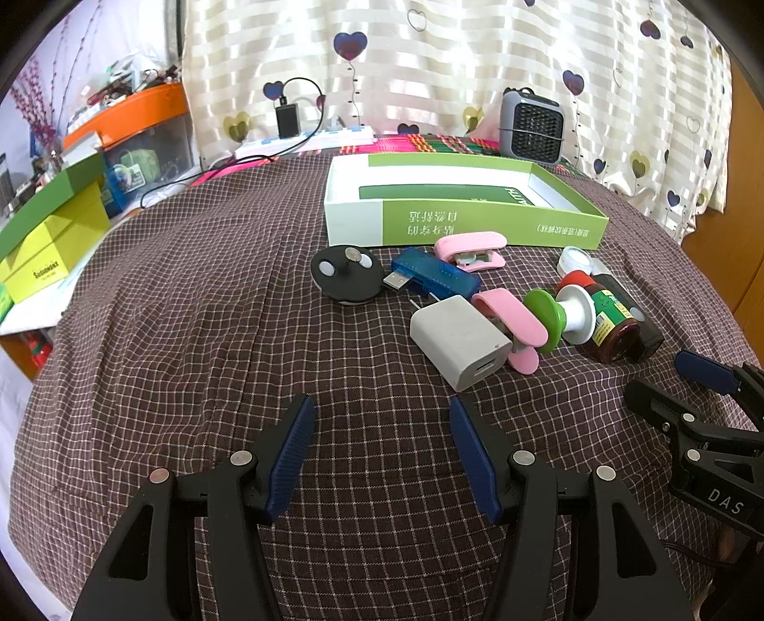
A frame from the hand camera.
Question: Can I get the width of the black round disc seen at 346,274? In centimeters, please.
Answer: I'd put it at 4.2 centimeters.

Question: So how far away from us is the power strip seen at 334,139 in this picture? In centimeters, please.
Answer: It's about 43.8 centimeters away.

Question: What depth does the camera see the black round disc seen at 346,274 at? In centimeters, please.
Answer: Its depth is about 16.4 centimeters.

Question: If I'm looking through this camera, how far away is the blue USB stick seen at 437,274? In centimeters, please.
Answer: It's roughly 16.4 centimeters from the lens.

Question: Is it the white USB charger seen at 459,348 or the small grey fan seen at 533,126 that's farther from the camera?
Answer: I'd go with the small grey fan.

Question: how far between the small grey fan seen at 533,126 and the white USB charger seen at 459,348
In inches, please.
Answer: Approximately 17.8 inches.

